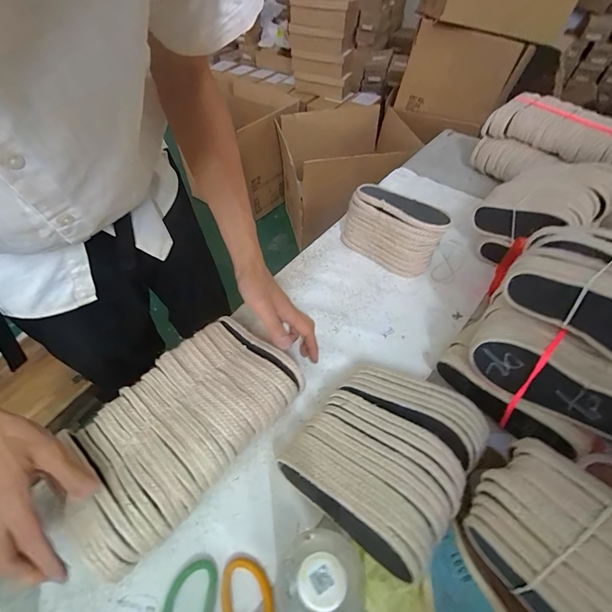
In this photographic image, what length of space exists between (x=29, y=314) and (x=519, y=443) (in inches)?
24.26

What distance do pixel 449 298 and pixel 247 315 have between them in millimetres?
340

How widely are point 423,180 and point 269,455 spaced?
0.69m

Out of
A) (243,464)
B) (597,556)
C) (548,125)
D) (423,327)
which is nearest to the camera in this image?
(597,556)

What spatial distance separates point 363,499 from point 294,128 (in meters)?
1.59

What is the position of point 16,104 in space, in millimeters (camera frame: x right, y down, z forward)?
(-188, -131, 215)

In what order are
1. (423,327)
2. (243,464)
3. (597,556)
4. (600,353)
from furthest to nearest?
(423,327)
(243,464)
(600,353)
(597,556)

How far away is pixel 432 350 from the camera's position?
20.14 inches

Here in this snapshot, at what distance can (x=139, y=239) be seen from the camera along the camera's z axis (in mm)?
482

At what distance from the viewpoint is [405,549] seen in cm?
29.1

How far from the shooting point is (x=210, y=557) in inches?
13.73

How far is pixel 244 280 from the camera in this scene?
421mm

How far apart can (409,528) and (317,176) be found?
1.56 m

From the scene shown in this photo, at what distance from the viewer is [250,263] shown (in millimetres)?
430

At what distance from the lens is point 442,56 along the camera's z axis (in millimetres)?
1364

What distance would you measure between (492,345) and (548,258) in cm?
10.7

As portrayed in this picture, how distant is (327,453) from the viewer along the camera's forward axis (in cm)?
36.0

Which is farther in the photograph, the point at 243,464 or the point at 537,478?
the point at 243,464

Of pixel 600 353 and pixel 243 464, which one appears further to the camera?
pixel 243 464

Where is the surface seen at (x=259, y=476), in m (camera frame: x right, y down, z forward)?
(-0.057, 0.208, 0.403)

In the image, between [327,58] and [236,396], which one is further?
[327,58]

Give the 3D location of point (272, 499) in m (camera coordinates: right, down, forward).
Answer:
(-0.040, 0.226, 0.386)

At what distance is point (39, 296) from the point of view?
1.441 feet
